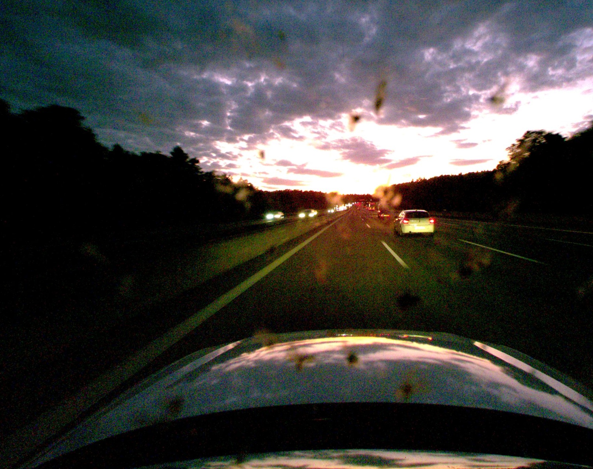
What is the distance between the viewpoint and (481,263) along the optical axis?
305 inches

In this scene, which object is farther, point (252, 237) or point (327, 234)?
point (327, 234)

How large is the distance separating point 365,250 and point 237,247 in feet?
14.3

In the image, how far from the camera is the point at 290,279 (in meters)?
7.12

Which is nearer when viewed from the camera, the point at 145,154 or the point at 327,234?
the point at 327,234

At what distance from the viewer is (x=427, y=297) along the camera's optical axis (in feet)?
16.8

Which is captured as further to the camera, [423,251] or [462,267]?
[423,251]

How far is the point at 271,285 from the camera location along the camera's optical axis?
6665 millimetres

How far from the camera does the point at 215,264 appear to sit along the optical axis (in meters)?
8.22

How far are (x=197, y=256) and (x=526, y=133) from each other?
2744 inches

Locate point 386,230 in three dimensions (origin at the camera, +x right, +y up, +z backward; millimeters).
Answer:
(5792, 198, -20402)

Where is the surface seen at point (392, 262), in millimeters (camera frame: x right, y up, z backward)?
(2596, -761, -8599)

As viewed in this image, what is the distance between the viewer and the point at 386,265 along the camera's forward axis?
8206 millimetres

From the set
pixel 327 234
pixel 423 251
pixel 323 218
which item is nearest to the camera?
pixel 423 251

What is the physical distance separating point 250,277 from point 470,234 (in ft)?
41.2

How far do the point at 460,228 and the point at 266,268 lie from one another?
16.3 m

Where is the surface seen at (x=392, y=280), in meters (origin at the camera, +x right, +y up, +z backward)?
(1.94, -0.94, -6.44)

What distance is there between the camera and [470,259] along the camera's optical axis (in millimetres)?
8439

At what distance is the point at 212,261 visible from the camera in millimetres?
8194

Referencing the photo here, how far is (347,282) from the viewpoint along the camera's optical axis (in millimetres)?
6495

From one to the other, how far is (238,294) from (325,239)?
1010 centimetres

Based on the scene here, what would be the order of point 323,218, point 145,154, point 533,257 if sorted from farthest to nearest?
1. point 145,154
2. point 323,218
3. point 533,257

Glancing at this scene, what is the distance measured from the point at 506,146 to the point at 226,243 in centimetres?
6697
